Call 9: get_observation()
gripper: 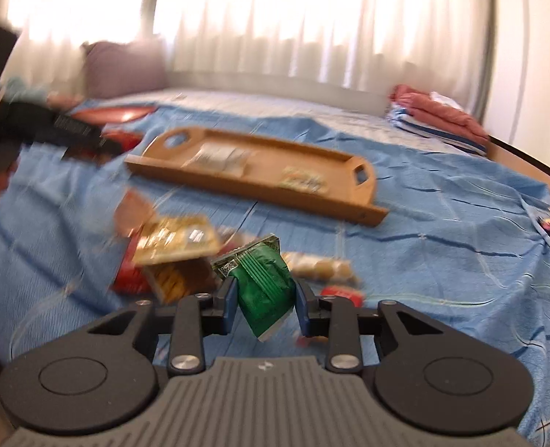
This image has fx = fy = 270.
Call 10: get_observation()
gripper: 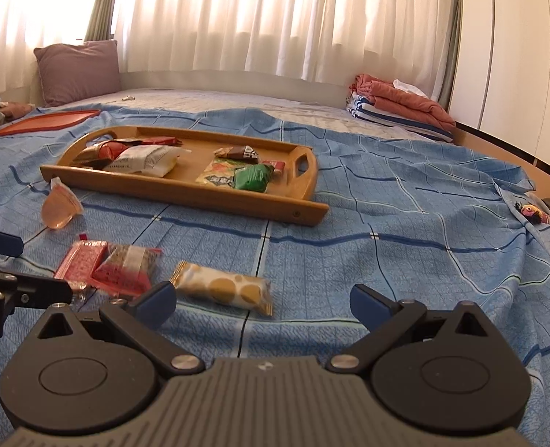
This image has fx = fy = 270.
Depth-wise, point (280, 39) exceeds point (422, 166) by 84.1 centimeters.
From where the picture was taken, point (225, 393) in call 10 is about 4.7 centimeters away.
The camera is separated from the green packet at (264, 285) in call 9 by 13.1 centimeters.
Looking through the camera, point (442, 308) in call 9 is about 20.6 centimeters away.
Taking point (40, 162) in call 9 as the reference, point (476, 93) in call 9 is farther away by 92.5 centimeters.
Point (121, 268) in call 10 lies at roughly 15.4 centimeters from the camera.
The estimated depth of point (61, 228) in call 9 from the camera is 22.3 centimeters.
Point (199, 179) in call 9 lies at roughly 34.9 centimeters from the camera.
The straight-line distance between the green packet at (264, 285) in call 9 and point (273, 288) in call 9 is 0.5 centimeters.
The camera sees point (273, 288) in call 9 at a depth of 13.1 centimeters.
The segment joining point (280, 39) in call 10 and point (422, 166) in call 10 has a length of 131.1 centimeters.
